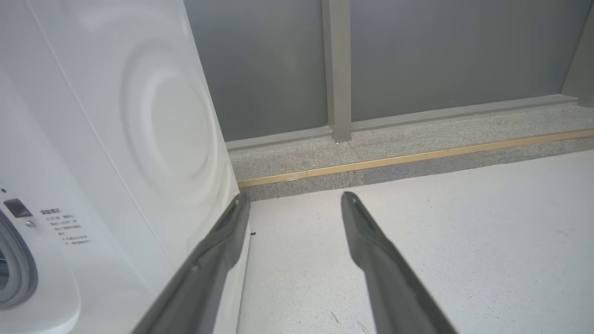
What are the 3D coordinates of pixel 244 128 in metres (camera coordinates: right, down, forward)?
(-0.284, -0.307, 1.243)

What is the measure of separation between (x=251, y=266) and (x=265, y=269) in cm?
4.9

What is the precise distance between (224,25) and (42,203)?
1077 mm

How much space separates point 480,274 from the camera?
0.64 m

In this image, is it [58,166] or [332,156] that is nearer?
[58,166]

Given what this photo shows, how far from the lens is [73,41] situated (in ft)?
0.72

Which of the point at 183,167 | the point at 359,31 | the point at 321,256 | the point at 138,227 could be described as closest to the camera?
the point at 138,227

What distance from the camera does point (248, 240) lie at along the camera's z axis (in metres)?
0.80

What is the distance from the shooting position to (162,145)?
0.36 meters

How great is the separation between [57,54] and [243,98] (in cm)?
102.2

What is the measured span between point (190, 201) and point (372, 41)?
44.67 inches

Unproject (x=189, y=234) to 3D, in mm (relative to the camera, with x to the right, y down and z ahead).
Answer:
(-192, 90, 406)

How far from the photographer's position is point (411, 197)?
3.135 ft

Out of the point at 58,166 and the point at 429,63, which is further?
the point at 429,63

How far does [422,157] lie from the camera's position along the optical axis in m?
1.02

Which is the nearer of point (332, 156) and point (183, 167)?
point (183, 167)

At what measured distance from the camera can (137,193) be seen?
29.1 cm

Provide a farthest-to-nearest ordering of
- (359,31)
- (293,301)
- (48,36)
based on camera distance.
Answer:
1. (359,31)
2. (293,301)
3. (48,36)

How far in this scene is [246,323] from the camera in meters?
0.60

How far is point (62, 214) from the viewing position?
0.22 metres

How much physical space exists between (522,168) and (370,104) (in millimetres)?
779

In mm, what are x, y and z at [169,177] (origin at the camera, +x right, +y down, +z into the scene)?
(-208, -12, 372)

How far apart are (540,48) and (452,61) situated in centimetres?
56.2
